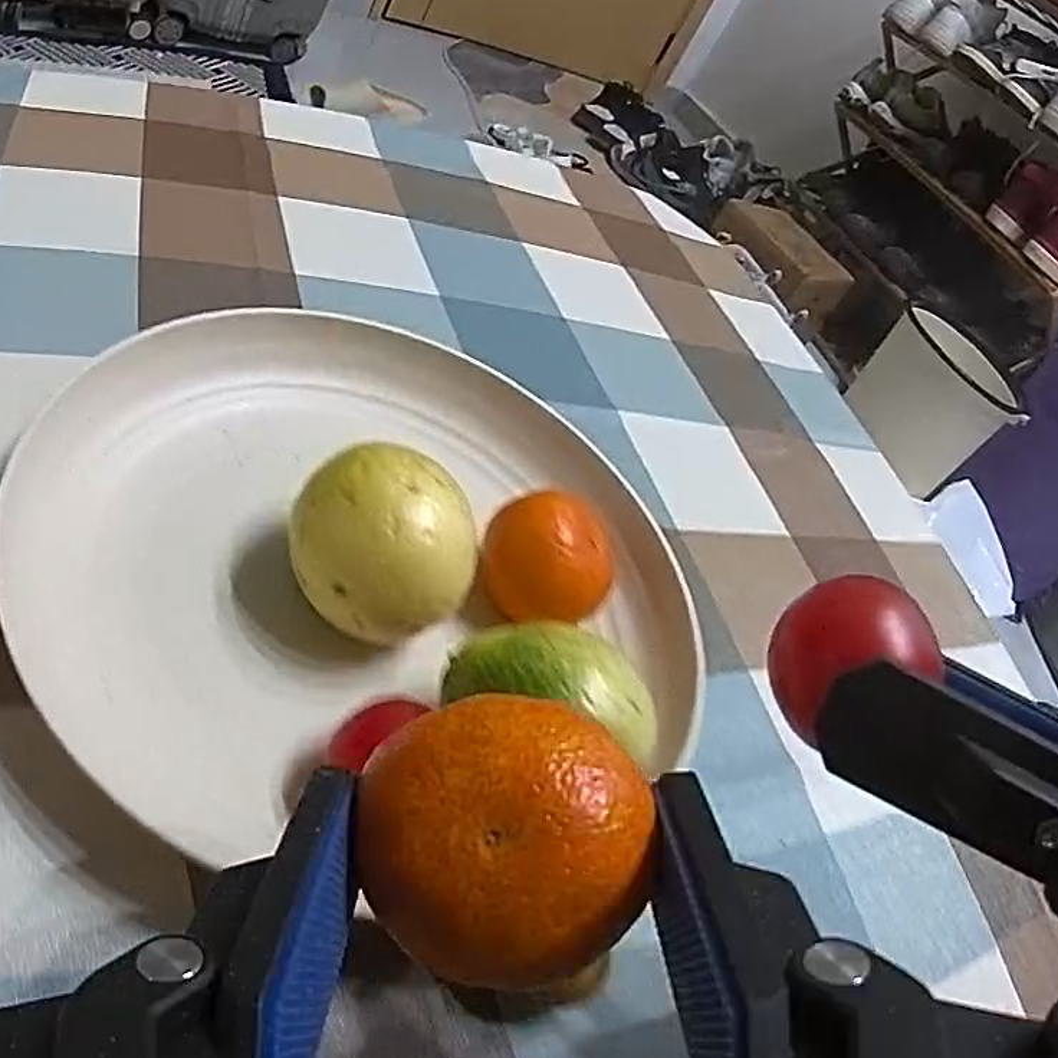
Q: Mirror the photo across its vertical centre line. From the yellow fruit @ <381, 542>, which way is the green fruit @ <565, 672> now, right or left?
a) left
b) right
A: a
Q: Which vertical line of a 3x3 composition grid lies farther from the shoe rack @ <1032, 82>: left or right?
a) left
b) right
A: a
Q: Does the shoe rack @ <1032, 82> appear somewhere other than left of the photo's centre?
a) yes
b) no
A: a
